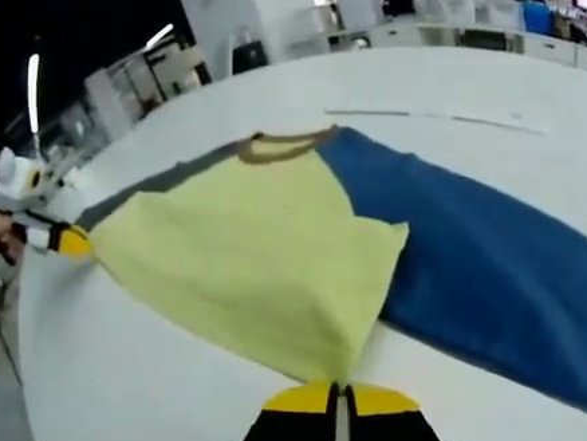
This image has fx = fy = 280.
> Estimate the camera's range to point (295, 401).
3.4 inches
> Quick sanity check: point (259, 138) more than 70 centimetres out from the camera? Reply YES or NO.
NO
